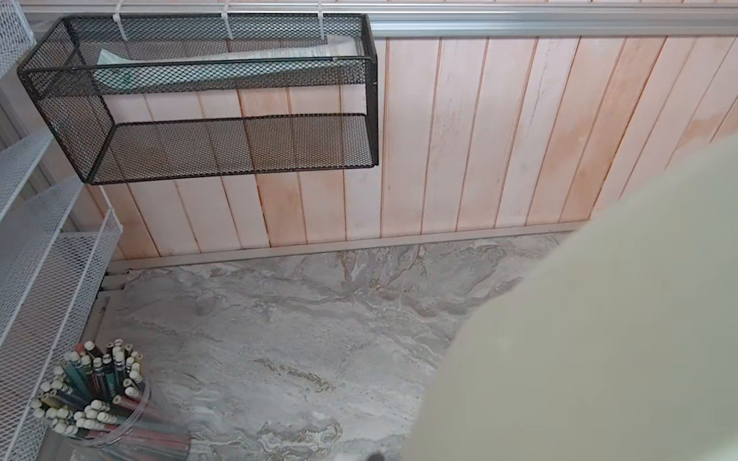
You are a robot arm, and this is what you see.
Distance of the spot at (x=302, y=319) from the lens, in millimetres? about 697 millimetres
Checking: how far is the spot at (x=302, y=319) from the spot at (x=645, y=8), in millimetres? about 642 millimetres
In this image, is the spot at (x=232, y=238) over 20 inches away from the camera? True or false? true
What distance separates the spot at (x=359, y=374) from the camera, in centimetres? about 63.8 centimetres
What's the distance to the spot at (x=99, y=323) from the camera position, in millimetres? about 717 millimetres
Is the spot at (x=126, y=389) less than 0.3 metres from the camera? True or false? false
